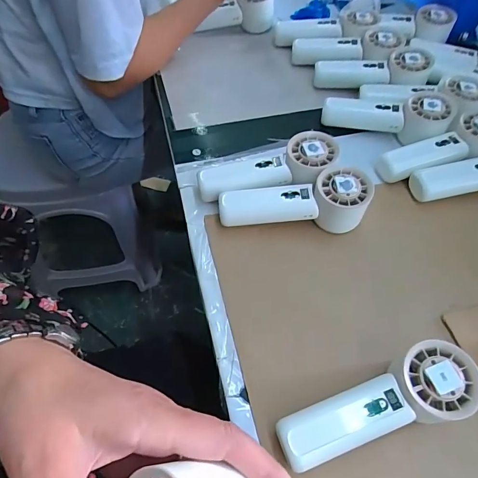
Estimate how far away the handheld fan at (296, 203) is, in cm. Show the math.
Edges: (218, 200), (371, 200)
Actual size ≈ 16.4 cm
Size in the image = 371 - 218 = 153 px
Focal length ≈ 370 px
Distance = focal length · actual size / size in the image = 370 · 16.4 / 153 = 39.7 cm
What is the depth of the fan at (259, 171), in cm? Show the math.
Edges: (200, 196), (338, 146)
Actual size ≈ 16.5 cm
Size in the image = √((338 - 200)² + (196 - 146)²) = 147 px
Distance = focal length · actual size / size in the image = 370 · 16.5 / 147 = 41.5 cm
